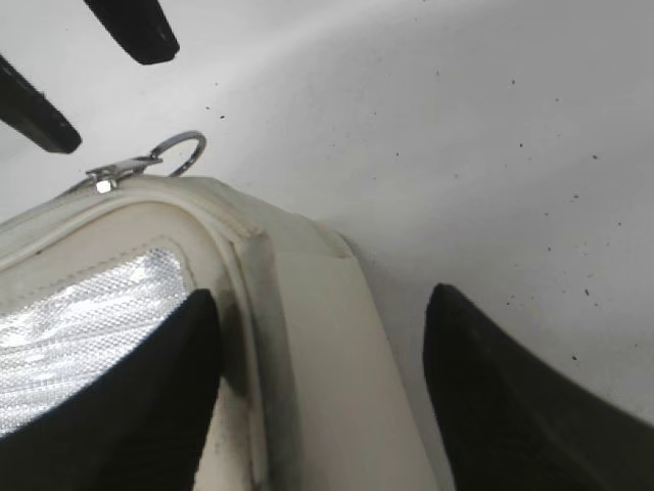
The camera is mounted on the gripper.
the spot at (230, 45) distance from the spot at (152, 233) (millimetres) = 145
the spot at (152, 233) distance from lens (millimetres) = 131
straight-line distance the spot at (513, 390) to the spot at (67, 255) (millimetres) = 121
